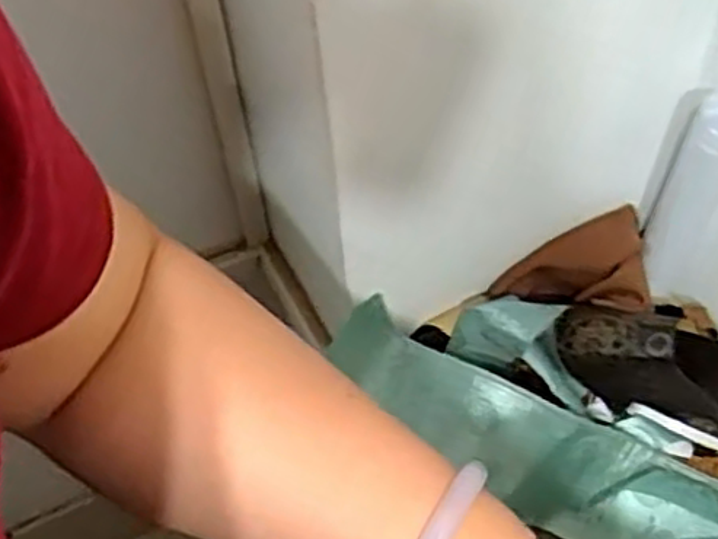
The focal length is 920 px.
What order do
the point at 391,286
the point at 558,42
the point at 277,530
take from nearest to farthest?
the point at 277,530
the point at 558,42
the point at 391,286

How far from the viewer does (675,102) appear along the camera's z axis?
60.2 cm

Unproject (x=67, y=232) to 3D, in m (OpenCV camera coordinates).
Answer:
(-0.096, -0.012, 0.320)

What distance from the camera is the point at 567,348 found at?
62.1cm

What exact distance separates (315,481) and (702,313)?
0.398 meters

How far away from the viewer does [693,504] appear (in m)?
0.620

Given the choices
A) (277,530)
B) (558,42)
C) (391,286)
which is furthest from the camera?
(391,286)

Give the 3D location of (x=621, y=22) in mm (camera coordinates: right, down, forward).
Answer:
(156, -147, 538)

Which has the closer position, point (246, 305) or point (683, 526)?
point (246, 305)

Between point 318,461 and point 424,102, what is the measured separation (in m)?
0.206

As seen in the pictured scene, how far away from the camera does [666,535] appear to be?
62.5cm

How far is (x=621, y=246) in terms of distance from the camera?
63.0 cm

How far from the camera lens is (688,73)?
580mm

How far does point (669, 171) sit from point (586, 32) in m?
0.154

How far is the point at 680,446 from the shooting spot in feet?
2.109

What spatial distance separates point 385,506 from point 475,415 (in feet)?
0.755

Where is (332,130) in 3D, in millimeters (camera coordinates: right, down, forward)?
(-13, -73, 490)

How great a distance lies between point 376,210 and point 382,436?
0.178 metres

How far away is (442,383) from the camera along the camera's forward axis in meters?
0.605

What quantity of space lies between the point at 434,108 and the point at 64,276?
0.769ft

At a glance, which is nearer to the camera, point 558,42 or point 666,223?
point 558,42

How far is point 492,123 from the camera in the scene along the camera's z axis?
1.683ft
